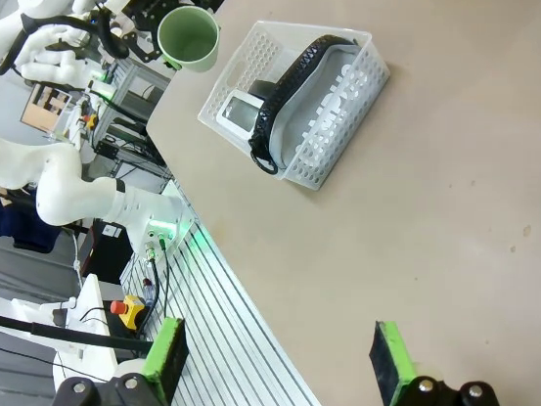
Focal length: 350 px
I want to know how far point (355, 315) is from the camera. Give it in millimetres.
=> about 379 millimeters
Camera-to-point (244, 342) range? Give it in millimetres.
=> about 670 millimeters
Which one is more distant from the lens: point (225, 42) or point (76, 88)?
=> point (76, 88)
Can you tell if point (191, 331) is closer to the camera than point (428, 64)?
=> no
